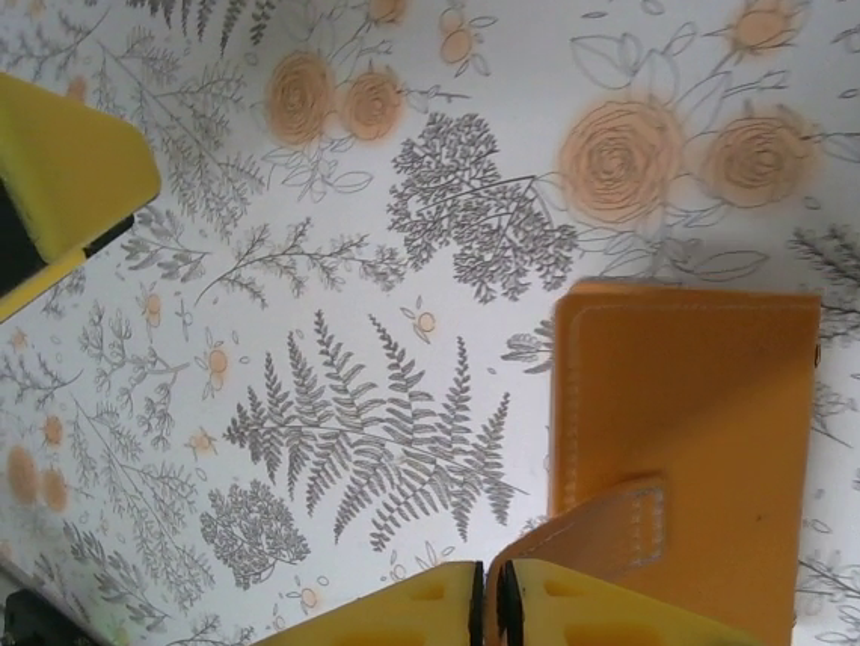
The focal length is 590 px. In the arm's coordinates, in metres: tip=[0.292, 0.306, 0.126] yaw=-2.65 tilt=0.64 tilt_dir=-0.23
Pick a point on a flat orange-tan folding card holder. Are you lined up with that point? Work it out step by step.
Flat orange-tan folding card holder: at (694, 438)
Going straight down, the gripper lands at: (538, 552)
Error right in the image ~ 0.018 m
Error up in the image ~ 0.014 m
Image right, in the arm's axes = (cos(yaw), sin(yaw)) = (cos(-2.65), sin(-2.65)) = (-0.882, -0.472)
Image up, in the arm's axes = (-sin(yaw), cos(yaw)) = (0.472, -0.882)
Move = error right * image right + error up * image up = 0.018 * (-0.882, -0.472) + 0.014 * (0.472, -0.882) = (-0.009, -0.021) m
New position = tip + move = (0.292, 0.306) + (-0.009, -0.021) = (0.283, 0.285) m
Length of the move = sqrt((-0.009)**2 + (-0.021)**2) = 0.023 m
Lined up (within 0.02 m)? 0.023 >= 0.02, so no
